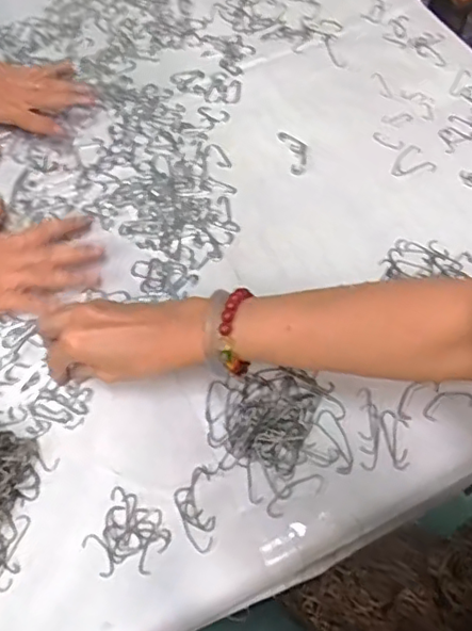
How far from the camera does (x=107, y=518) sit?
476mm

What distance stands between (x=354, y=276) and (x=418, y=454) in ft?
0.553

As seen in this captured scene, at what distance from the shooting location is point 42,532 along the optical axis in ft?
1.558

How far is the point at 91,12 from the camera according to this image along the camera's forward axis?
0.750 metres

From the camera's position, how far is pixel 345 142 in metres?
0.633

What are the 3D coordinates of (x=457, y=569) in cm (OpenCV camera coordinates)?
(18.6, 21.0, 53.4)

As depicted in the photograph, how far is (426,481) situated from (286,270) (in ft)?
0.703

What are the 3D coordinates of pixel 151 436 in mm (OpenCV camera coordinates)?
(-66, 94, 506)

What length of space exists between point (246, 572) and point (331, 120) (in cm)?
44.6

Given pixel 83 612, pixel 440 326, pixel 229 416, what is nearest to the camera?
pixel 440 326

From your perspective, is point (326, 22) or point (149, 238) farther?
point (326, 22)

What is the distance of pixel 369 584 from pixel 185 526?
0.936 feet

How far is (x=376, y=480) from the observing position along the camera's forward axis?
1.556ft

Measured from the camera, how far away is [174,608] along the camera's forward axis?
0.443m

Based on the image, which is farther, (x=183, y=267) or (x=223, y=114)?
(x=223, y=114)

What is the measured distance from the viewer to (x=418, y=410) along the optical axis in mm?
498

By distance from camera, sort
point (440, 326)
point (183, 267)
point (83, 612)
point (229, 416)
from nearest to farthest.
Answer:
point (440, 326)
point (83, 612)
point (229, 416)
point (183, 267)

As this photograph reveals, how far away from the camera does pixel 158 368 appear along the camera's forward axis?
460 millimetres

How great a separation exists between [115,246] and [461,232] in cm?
32.9

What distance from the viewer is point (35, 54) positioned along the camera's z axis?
0.723 metres

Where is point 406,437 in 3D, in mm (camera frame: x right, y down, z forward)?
(133, 93, 487)

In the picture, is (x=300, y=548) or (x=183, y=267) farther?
(x=183, y=267)

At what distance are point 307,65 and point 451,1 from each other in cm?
49.3
